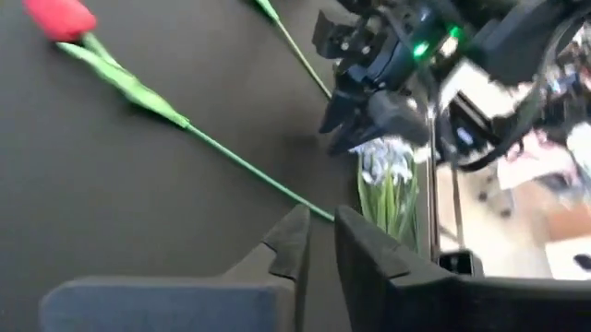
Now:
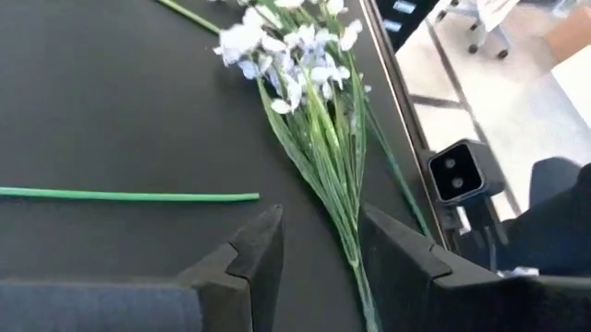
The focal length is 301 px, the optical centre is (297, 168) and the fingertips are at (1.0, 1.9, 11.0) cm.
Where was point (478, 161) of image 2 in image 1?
[473, 266]
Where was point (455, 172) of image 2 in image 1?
[455, 268]
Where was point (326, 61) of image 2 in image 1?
[402, 162]
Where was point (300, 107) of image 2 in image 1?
[378, 184]
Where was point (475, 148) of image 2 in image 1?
[473, 258]
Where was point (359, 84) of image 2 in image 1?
[415, 184]
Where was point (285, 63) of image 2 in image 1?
[379, 152]
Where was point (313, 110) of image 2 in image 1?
[385, 188]
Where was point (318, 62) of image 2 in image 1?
[396, 161]
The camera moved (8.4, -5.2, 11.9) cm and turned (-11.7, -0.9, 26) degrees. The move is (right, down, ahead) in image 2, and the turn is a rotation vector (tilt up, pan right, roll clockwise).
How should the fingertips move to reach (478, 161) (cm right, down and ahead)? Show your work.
In image 1: (473, 266)
Lens distortion: small
Corrected for the turn = (473, 266) rotated by (11.7, 0.9, -26) degrees = (488, 118)
Disparity in y = 118 − 161 = -43 px
Pixels from centre = 118 − 168 = -50 px
Depth = (focal length × move down − pixels from centre × move ahead) / disparity = (301 × (-5.2) − (-50) × 11.9) / (-43) = (-1565.2 − (-595)) / (-43) = -970.2 / (-43) = 22.6 cm
Right of the camera ≈ 13.8 cm
Down from the camera ≈ -0.5 cm
From the fingertips = (right, down, depth) − fingertips = (13.8, -0.5, 22.6) − (1.0, 1.9, 11.0) = (12.8, -2.4, 11.6) cm
Is that point where the fingertips would close? no
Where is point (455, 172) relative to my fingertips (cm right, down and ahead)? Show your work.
In image 1: (455, 268)
Lens distortion: small
Corrected for the turn = (455, 268) rotated by (11.7, 0.9, -26) degrees = (472, 128)
Disparity in y = 128 − 172 = -44 px
Pixels from centre = 128 − 168 = -40 px
Depth = (focal length × move down − pixels from centre × move ahead) / disparity = (301 × (-5.2) − (-40) × 11.9) / (-44) = (-1565.2 − (-476)) / (-44) = -1089.2 / (-44) = 24.8 cm
Right of the camera ≈ 13.2 cm
Down from the camera ≈ 0.4 cm
From the fingertips = (right, down, depth) − fingertips = (13.2, 0.4, 24.8) − (1.0, 1.9, 11.0) = (12.2, -1.5, 13.8) cm
Is that point where the fingertips would close? no
